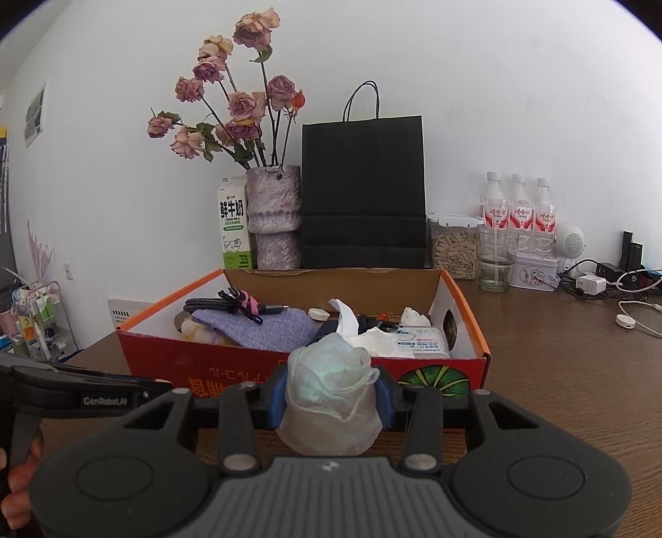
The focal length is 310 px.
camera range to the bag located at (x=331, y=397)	12 centimetres
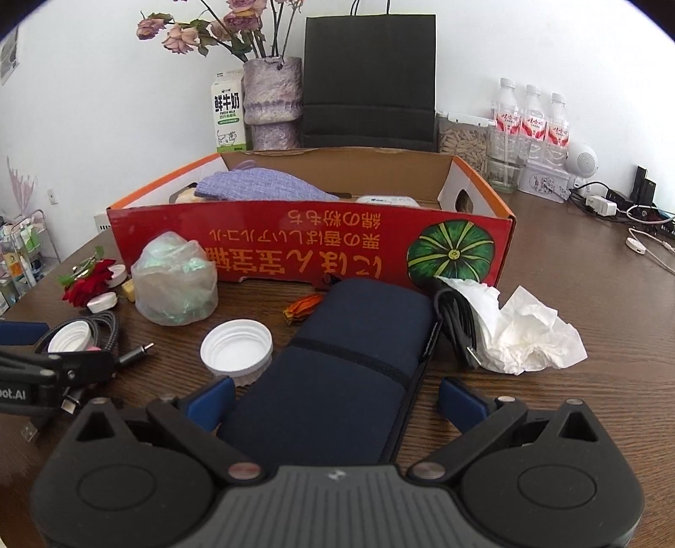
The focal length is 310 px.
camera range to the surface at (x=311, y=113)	53 centimetres
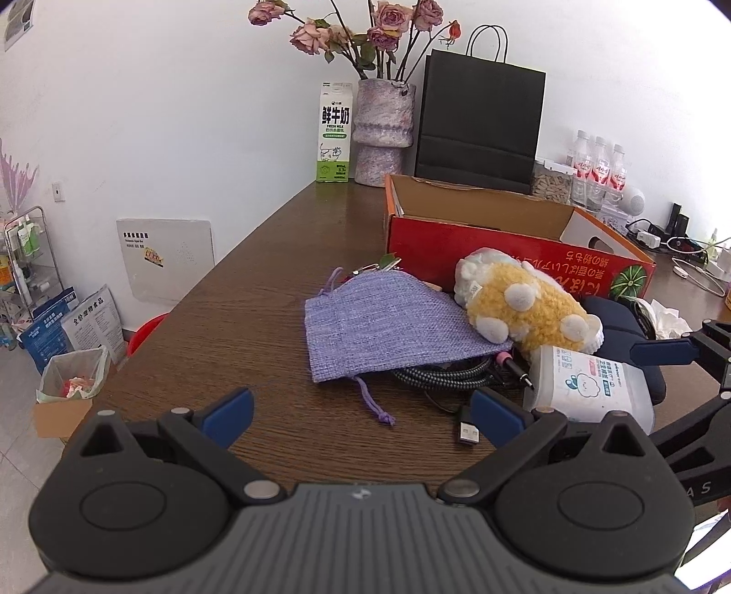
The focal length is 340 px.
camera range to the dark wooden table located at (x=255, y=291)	31 centimetres
